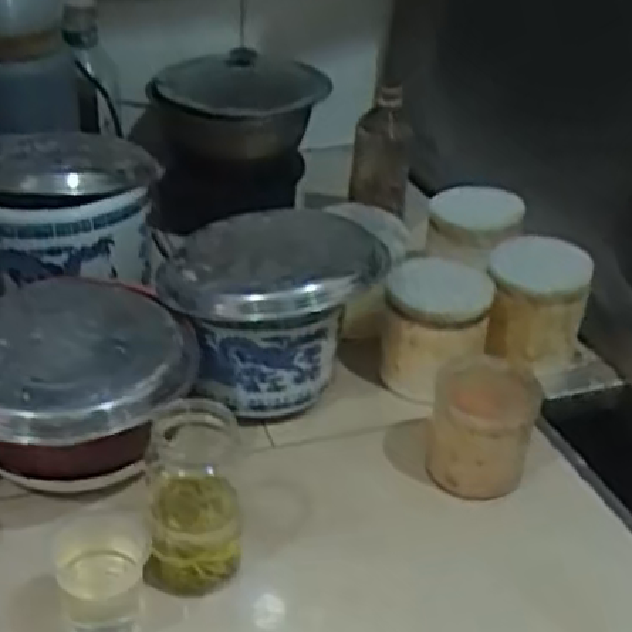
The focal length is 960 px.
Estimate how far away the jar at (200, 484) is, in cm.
68.8
